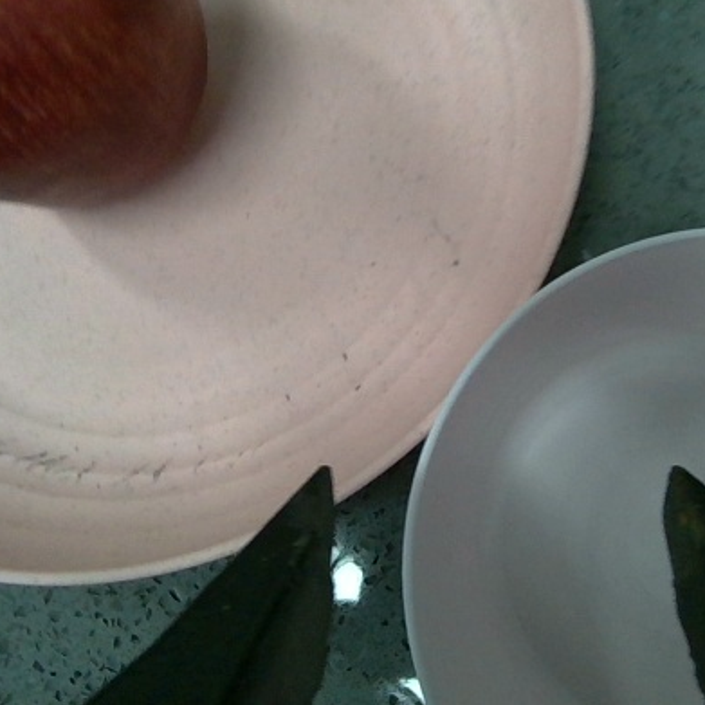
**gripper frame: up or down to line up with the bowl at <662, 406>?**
down

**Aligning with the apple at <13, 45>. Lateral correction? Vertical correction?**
left 0.080m, up 0.050m

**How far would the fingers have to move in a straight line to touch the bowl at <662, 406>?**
0.078m

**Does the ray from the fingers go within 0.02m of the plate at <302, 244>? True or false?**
false

